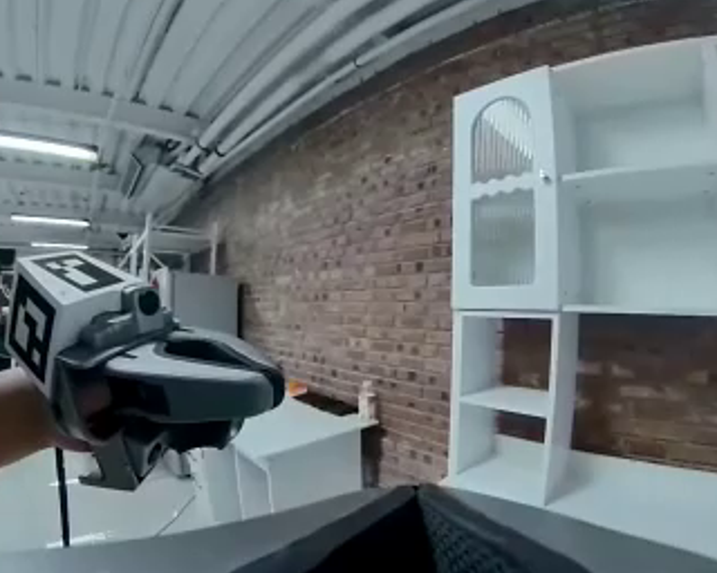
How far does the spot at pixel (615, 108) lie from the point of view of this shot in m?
0.80
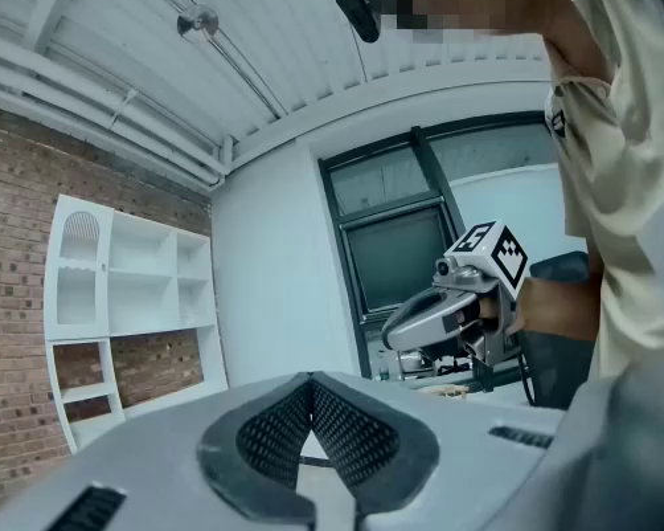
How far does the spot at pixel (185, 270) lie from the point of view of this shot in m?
1.30
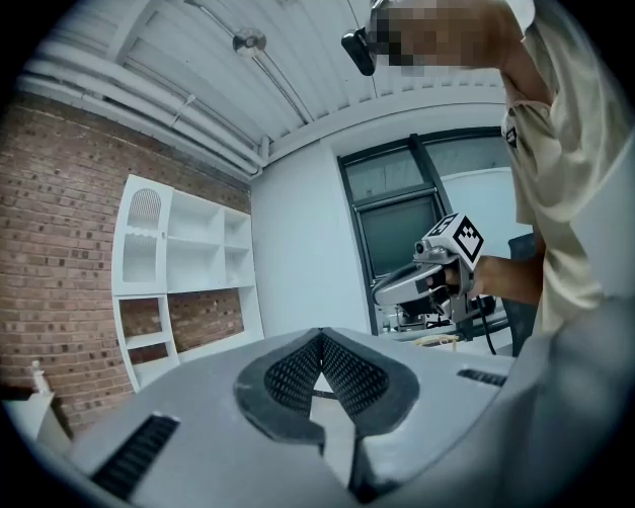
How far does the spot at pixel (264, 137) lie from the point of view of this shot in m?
1.53
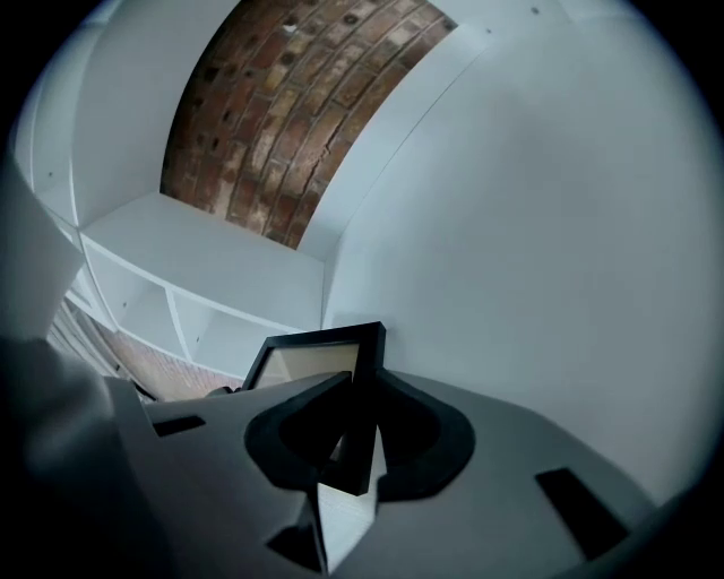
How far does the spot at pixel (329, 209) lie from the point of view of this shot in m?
0.36
